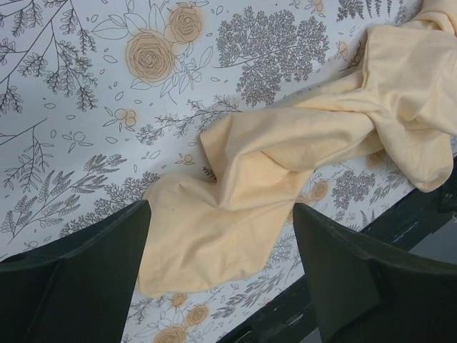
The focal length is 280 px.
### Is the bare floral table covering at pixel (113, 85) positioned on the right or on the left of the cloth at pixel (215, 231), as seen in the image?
left

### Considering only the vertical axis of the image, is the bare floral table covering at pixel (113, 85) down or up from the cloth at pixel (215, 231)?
up

